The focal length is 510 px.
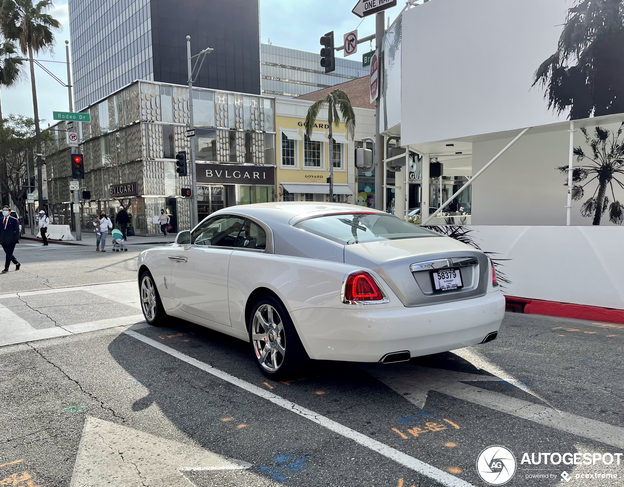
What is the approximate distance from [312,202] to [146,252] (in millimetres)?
2572

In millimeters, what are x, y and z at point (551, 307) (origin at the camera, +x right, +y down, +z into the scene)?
(3442, 919, 7359)

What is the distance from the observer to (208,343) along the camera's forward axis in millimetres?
5820

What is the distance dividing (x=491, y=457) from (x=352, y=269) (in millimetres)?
1550

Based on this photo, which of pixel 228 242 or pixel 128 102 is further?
pixel 128 102

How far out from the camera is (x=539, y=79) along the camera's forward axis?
7.63m

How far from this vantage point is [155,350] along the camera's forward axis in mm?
5586

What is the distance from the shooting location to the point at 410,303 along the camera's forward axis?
3.86 metres

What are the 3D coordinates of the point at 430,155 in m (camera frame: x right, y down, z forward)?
(2.94, -2.16, 12.65)

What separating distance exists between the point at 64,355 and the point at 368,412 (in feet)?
11.5

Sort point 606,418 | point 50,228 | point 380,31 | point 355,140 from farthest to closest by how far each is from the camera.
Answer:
point 355,140 > point 50,228 > point 380,31 > point 606,418

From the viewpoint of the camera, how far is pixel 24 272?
42.6 feet

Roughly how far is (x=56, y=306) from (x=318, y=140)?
1266 inches

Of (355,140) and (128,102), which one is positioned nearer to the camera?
(128,102)

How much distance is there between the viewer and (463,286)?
4.19 m

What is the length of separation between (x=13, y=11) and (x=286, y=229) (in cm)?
3677

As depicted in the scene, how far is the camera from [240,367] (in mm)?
4926

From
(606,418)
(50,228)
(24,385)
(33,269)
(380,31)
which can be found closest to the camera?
(606,418)

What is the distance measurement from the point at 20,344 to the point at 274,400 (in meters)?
3.61

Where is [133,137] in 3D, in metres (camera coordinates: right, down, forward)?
(-11.36, -6.77, 32.56)

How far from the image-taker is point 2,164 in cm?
3800

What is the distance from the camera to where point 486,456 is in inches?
122

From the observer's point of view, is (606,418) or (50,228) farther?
(50,228)
